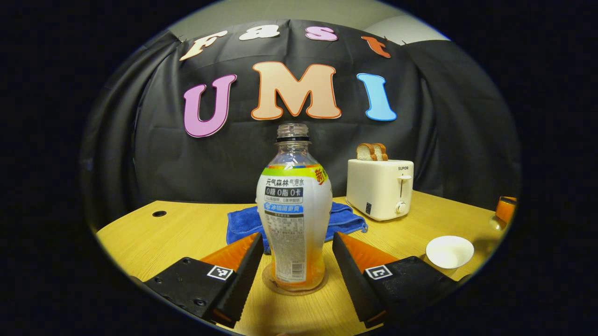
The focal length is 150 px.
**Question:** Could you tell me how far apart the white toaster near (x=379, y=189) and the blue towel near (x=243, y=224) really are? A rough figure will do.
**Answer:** approx. 30 cm

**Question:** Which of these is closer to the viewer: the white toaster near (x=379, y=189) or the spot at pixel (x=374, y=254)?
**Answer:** the spot at pixel (x=374, y=254)

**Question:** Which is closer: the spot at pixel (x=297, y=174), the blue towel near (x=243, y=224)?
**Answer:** the spot at pixel (x=297, y=174)

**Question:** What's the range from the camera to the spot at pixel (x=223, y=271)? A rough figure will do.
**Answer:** approx. 6 cm

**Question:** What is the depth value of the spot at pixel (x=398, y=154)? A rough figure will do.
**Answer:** approx. 56 cm

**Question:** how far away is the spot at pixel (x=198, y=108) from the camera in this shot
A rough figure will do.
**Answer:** approx. 48 cm

